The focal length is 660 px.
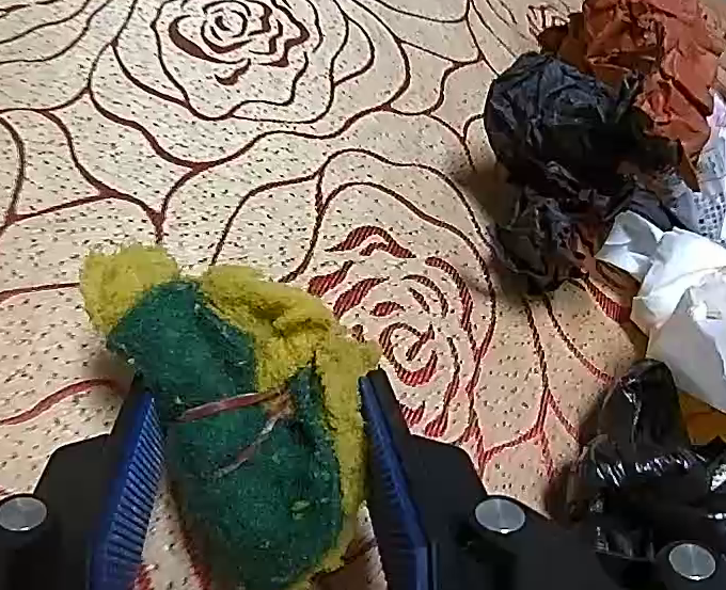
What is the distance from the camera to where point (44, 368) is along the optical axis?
139 mm

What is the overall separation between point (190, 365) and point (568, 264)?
0.347 feet

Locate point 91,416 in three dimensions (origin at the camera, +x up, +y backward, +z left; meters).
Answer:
(-0.028, -0.137, 0.060)

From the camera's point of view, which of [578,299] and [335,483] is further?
[578,299]

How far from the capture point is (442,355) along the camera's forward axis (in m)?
0.173

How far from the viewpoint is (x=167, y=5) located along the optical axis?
0.771ft

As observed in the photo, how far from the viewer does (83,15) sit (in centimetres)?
22.0

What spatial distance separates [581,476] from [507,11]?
24.4 cm

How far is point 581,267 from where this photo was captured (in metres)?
0.171

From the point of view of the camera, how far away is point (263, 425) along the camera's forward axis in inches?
4.24

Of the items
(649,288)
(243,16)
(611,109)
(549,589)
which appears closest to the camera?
(549,589)

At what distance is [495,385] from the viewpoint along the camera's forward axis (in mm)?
172

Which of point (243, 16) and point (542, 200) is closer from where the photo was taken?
point (542, 200)

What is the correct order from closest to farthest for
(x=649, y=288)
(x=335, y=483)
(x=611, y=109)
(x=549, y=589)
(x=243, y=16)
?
(x=549, y=589) < (x=335, y=483) < (x=611, y=109) < (x=649, y=288) < (x=243, y=16)

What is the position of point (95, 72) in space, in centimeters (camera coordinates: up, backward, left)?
(7.6, -20.2, 9.0)

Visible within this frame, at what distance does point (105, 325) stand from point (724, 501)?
0.433 ft

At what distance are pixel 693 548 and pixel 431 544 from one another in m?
0.035

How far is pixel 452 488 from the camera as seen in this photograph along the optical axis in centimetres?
9.1

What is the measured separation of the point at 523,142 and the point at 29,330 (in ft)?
0.464

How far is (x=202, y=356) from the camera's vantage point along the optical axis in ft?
0.351

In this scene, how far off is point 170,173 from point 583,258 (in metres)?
0.120

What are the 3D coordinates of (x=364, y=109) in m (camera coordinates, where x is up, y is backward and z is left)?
(0.065, -0.225, -0.001)
